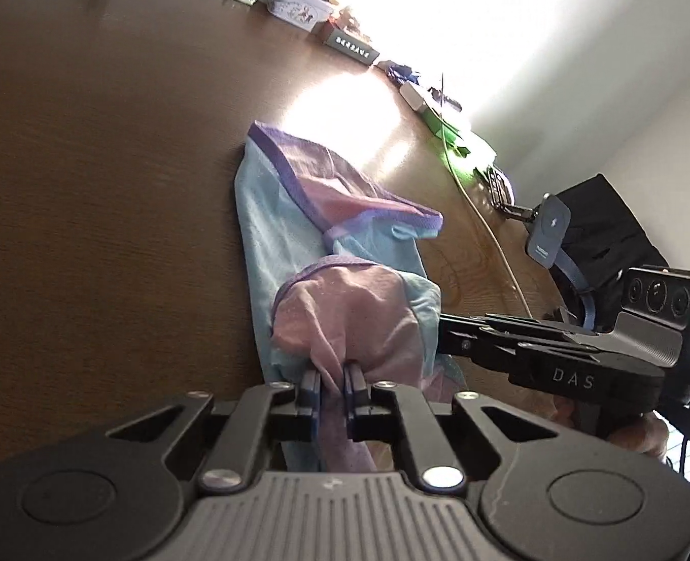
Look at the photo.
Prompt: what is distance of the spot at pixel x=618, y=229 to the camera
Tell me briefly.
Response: Estimated at 80.7 centimetres.

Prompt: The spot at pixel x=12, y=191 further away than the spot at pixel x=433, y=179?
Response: Nope.

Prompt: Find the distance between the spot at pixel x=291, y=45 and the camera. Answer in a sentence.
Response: It's roughly 47.6 centimetres from the lens.

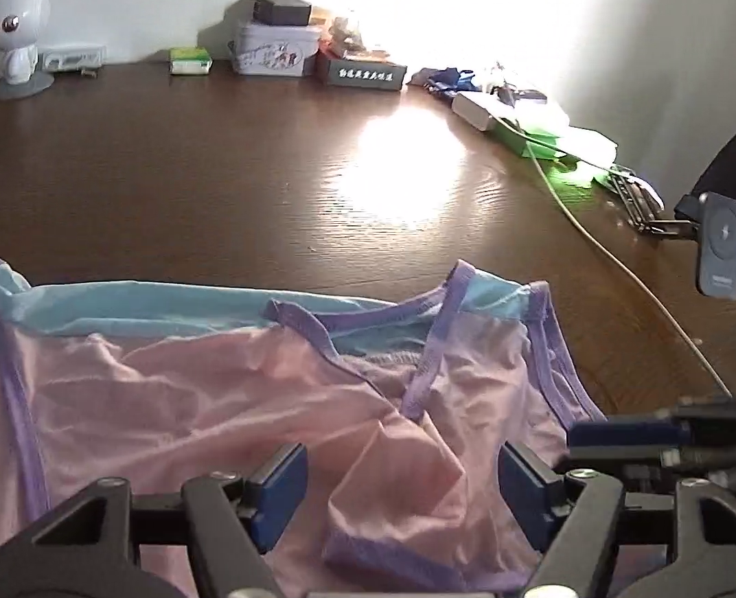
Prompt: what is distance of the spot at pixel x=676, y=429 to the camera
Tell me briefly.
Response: Estimated at 20.6 centimetres.

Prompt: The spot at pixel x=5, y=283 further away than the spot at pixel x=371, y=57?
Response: Nope.

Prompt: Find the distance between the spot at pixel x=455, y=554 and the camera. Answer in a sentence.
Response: It's roughly 18.6 centimetres from the lens.

